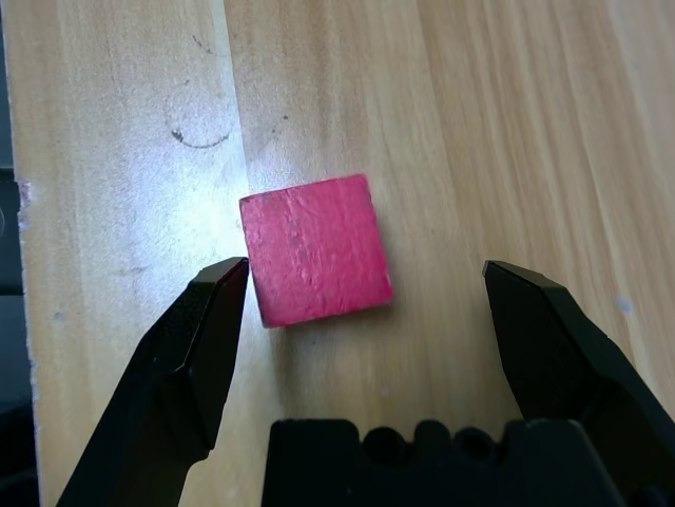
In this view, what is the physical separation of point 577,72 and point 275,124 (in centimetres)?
12.5

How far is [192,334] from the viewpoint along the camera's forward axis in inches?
3.27

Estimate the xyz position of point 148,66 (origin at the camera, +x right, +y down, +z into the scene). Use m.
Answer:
(-0.074, -0.075, 0.166)

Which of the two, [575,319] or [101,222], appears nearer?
[575,319]

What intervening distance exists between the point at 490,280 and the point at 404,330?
0.139ft

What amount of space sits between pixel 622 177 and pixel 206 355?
0.170 m

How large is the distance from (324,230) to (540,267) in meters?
0.093

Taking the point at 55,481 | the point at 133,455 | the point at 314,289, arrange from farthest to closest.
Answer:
the point at 55,481 > the point at 314,289 > the point at 133,455

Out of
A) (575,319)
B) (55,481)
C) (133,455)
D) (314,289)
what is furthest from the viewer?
(55,481)

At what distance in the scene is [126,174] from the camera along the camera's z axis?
161mm

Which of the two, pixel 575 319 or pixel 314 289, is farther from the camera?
pixel 314 289

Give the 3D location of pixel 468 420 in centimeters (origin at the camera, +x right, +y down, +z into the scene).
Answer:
(5.0, 6.1, 15.1)

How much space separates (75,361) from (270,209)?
3.86 inches

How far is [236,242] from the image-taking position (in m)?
0.158

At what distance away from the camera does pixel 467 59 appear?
6.65 inches

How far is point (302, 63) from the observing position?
16.7 centimetres

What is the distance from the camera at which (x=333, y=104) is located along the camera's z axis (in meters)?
0.166

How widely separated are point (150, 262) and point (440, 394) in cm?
11.9

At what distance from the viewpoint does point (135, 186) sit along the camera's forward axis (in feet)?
0.526

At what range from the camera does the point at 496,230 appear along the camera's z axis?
0.161 meters

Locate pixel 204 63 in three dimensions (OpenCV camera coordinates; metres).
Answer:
(-0.051, -0.076, 0.166)

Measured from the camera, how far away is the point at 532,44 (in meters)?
0.170

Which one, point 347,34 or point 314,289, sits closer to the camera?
point 314,289
